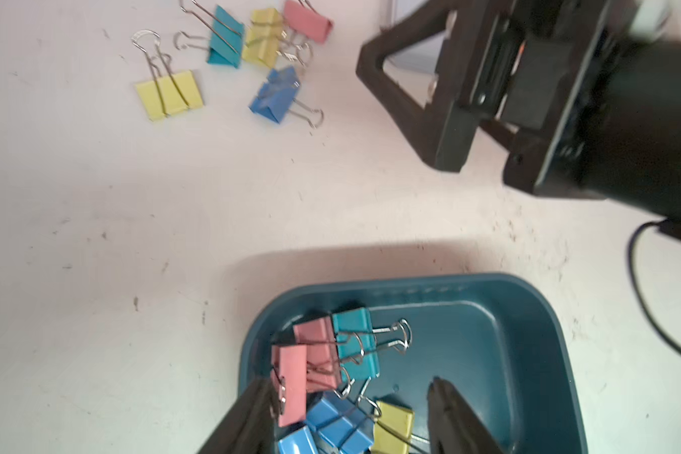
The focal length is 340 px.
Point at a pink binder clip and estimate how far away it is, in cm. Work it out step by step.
Position in the image: (304, 19)
Endpoints: (284, 5), (330, 31)
Size in pixels = √((330 - 284)² + (31 - 5)²) = 53 px
Actual size ≈ 5.5 cm
Distance from the camera = focal length × actual size / size in pixels = 340 × 5.5 / 53 = 35.3 cm
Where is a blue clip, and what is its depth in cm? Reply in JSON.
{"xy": [297, 447], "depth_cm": 24.1}
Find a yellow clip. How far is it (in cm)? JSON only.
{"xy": [183, 78], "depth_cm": 32.1}
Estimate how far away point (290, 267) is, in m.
0.309
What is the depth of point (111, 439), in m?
0.254
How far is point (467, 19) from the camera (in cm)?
10.9
